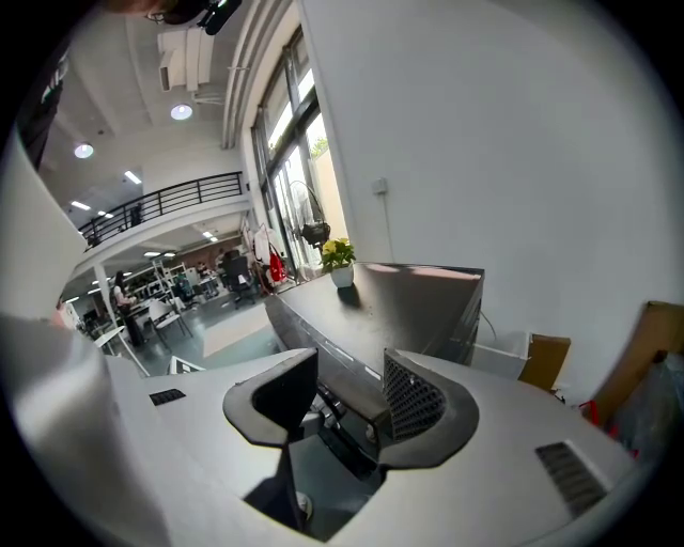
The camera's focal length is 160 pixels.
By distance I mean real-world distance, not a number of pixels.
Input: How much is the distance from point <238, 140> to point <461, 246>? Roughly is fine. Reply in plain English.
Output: They're about 6.3 metres apart.
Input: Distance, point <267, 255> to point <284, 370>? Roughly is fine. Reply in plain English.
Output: 3.7 metres or so.
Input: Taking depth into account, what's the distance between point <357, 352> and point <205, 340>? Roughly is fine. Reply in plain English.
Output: ~3.2 metres
